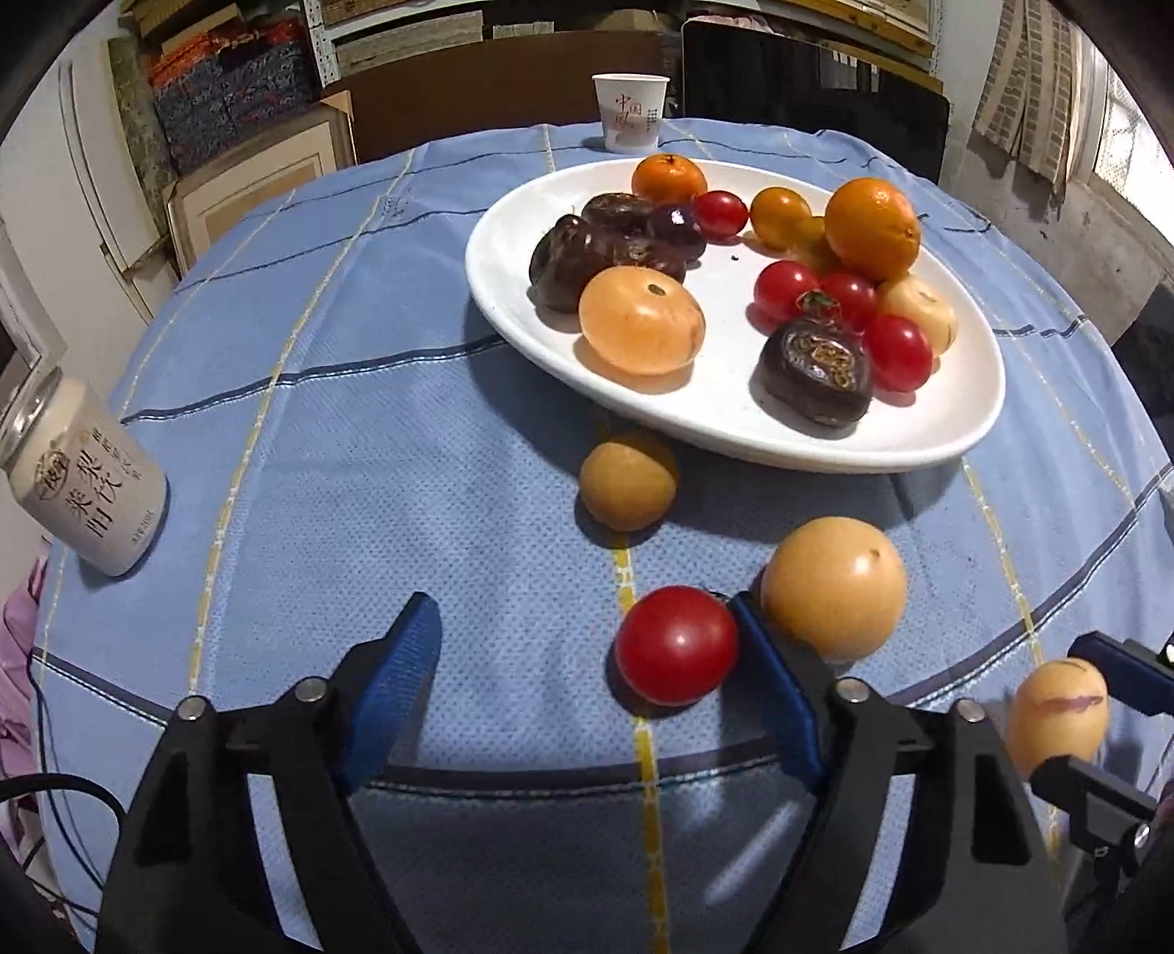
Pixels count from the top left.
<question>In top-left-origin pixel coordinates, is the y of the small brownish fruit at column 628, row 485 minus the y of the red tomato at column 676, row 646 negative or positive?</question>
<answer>Negative.</answer>
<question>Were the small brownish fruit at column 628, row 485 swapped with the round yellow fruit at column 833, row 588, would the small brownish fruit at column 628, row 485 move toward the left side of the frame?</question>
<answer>No.</answer>
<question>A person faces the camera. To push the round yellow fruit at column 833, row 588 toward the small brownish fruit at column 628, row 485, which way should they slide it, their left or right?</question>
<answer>Right.</answer>
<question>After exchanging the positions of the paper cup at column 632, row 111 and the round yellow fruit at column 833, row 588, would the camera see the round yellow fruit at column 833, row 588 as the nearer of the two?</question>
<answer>No.</answer>
